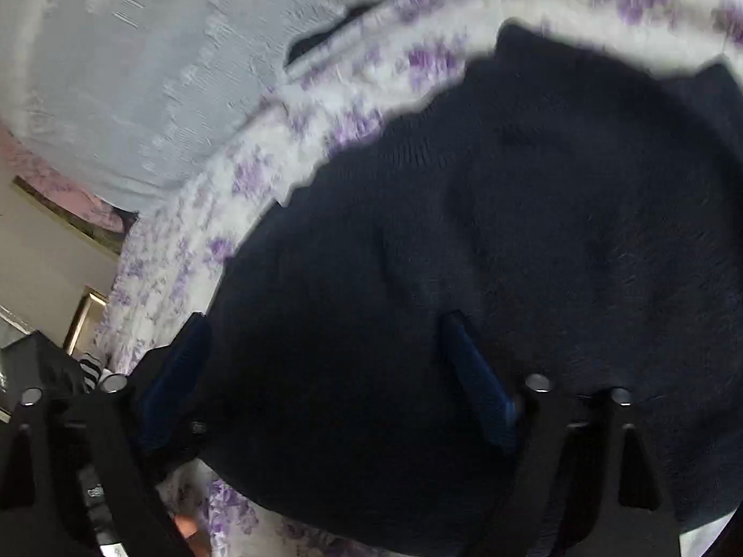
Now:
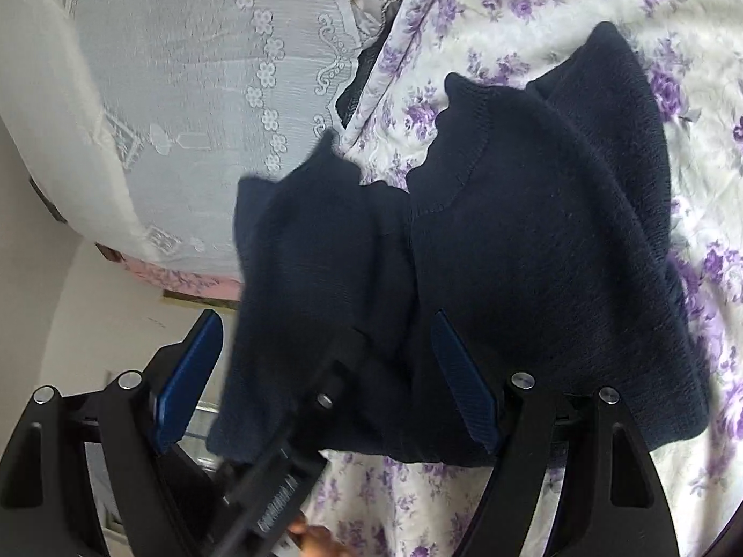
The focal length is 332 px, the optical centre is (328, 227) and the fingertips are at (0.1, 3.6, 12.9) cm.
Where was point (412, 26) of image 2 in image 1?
out of view
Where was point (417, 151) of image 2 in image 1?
[400, 99]
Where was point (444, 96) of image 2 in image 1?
[482, 47]
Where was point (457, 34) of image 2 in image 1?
[535, 0]
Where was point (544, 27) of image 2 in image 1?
[648, 36]
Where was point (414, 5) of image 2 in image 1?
out of view
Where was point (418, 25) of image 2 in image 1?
out of view
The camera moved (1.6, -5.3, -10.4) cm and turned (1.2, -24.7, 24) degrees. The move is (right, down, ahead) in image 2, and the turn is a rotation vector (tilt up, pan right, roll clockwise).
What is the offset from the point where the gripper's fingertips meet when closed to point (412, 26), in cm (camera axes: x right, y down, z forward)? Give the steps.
Same point in image 1: out of view, so can't triangulate
Depth ≈ 25.0 cm
Right of the camera ≈ 7.5 cm
Down from the camera ≈ -18.0 cm
Offset = (right, down, depth) - fingertips = (7.5, -18.0, 25.0) - (0.1, 3.6, 12.9) = (7.4, -21.6, 12.1) cm
If I closed now, would that point be between the fingertips? no
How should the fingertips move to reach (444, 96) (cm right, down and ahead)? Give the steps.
Same point in image 1: (482, 47)
Lens distortion: too large to triangulate
Depth ≈ 23.7 cm
Right of the camera ≈ 9.2 cm
Down from the camera ≈ -10.4 cm
Offset = (right, down, depth) - fingertips = (9.2, -10.4, 23.7) - (0.1, 3.6, 12.9) = (9.1, -14.0, 10.8) cm
If I closed now, would that point be between the fingertips? no
